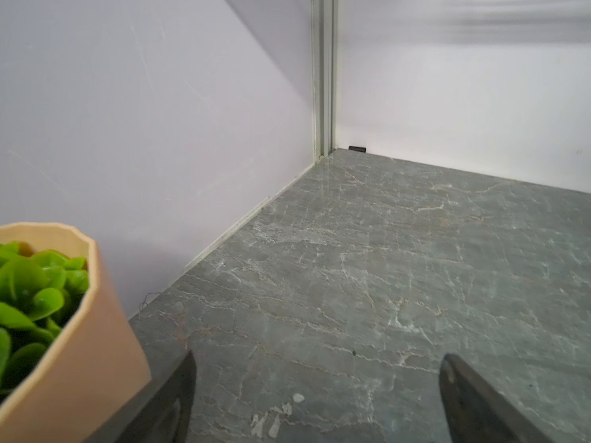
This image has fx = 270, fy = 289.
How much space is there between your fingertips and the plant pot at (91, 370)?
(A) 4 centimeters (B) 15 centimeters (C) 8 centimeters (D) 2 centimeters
(C)

